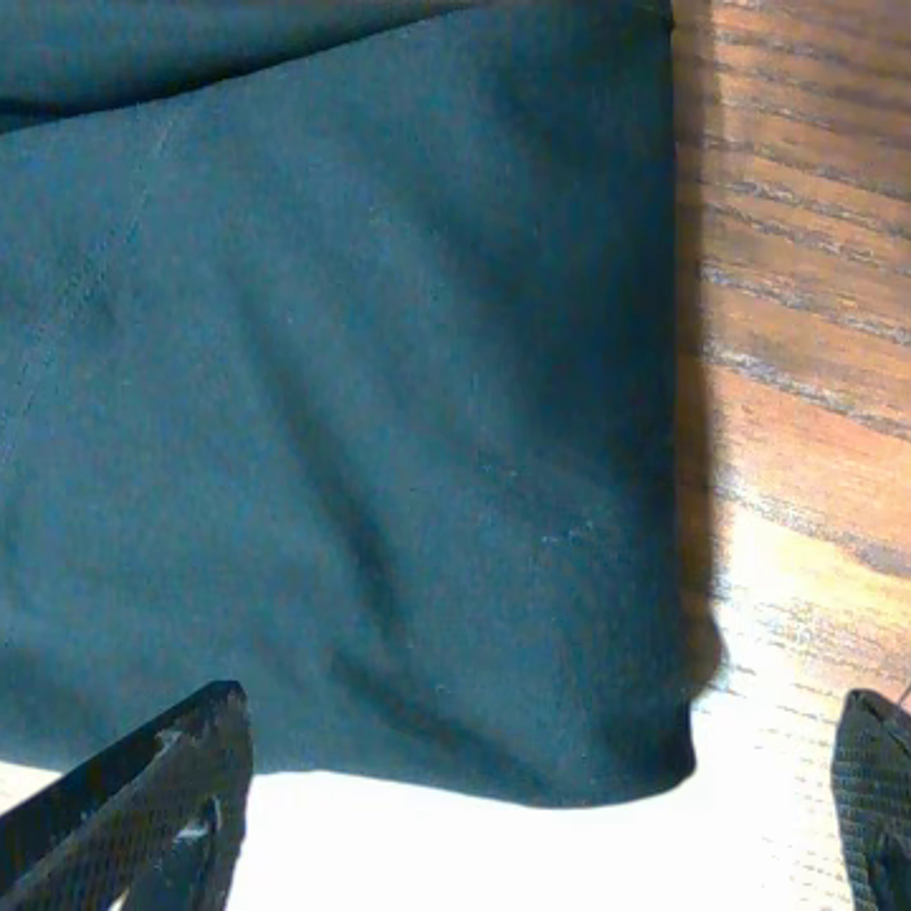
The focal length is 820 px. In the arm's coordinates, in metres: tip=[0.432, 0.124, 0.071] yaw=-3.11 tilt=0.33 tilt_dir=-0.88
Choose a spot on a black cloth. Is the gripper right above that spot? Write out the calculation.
Black cloth: at (211, 264)
Spot straight below the gripper: (619, 566)
Error right in the image ~ -0.090 m
Error up in the image ~ 0.061 m
Image right, in the arm's axes = (cos(yaw), sin(yaw)) = (cos(-3.11), sin(-3.11)) = (-1.000, -0.032)
Image up, in the arm's axes = (-sin(yaw), cos(yaw)) = (0.032, -1.000)
Move = error right * image right + error up * image up = -0.090 * (-1.000, -0.032) + 0.061 * (0.032, -1.000) = (0.092, -0.058) m
New position = tip + move = (0.432, 0.124) + (0.092, -0.058) = (0.524, 0.066) m
Distance to move = sqrt(0.092**2 + (-0.058)**2) = 0.109 m
Lined up (within 0.02 m)? 0.109 >= 0.02, so no
